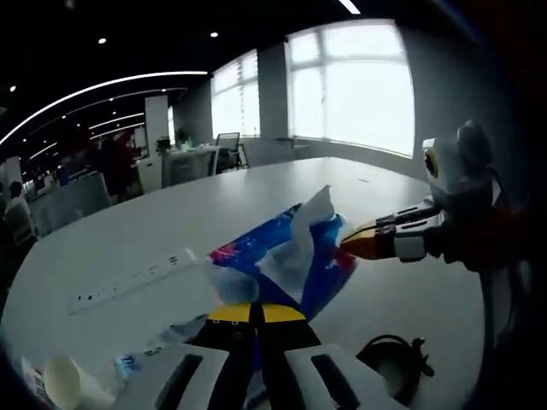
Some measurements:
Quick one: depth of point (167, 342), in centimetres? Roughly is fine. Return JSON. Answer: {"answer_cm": 17}
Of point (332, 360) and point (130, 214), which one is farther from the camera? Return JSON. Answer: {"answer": "point (130, 214)"}
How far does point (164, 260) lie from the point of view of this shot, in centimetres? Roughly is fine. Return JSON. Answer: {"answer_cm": 32}
